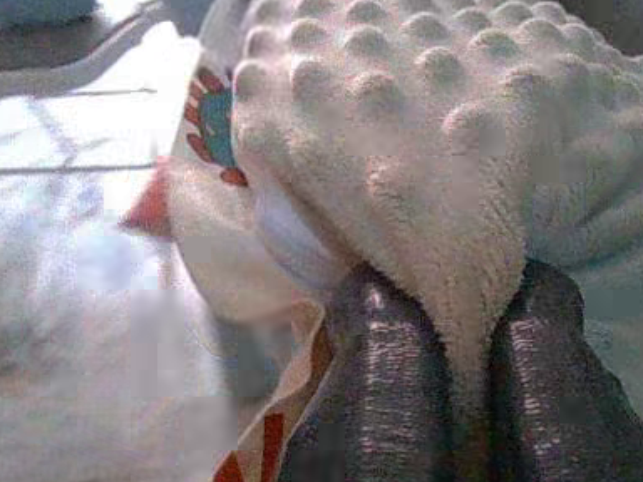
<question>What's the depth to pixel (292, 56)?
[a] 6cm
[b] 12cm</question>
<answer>b</answer>
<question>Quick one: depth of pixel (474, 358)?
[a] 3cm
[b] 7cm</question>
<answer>b</answer>
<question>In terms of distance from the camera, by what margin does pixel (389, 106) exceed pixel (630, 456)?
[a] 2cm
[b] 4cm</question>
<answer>b</answer>
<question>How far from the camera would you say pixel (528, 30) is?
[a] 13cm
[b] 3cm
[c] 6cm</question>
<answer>a</answer>
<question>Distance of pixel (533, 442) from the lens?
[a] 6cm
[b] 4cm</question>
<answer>a</answer>
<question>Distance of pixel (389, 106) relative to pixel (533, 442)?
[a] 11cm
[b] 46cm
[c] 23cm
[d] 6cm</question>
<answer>d</answer>
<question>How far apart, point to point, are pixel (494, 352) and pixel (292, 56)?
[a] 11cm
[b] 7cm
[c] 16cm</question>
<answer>b</answer>
